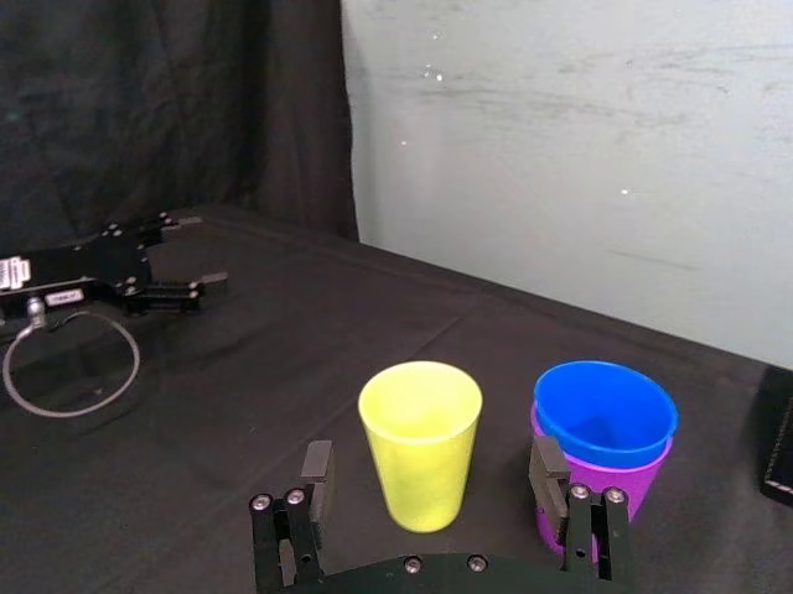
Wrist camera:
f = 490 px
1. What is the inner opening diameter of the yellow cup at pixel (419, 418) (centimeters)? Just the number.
5.8
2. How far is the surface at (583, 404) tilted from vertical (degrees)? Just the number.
6
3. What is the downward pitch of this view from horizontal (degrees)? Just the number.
29
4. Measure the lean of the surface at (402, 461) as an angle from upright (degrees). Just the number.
9
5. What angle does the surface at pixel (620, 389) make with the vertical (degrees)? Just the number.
6
